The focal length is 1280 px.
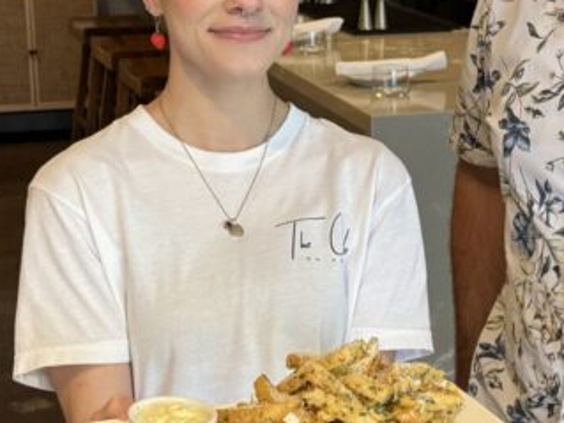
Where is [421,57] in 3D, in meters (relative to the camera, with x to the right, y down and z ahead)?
(0.38, -0.41, 3.41)

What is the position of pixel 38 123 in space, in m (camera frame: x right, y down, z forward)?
(-1.44, -0.53, 7.67)

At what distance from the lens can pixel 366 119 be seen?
2780mm

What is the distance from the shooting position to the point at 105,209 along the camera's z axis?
4.52 ft

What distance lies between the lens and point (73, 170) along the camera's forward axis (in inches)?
54.4

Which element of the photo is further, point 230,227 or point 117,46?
point 117,46

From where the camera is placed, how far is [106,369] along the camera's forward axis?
53.6 inches

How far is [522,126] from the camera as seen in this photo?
4.96 feet

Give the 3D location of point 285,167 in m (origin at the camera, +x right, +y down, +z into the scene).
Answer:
(0.00, -0.05, 1.45)

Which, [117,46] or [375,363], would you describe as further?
[117,46]

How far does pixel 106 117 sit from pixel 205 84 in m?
4.59

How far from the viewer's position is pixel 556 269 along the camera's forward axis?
1491 millimetres

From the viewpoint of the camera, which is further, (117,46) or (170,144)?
(117,46)

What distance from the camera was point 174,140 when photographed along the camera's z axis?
1.43 meters

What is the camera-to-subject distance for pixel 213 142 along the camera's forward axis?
144 centimetres

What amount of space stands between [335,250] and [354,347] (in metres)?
0.15

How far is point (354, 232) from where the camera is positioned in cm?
145

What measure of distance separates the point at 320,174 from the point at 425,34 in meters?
2.73

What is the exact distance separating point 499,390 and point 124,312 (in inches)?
20.2

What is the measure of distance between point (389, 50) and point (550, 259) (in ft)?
7.53

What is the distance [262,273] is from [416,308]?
0.62 ft
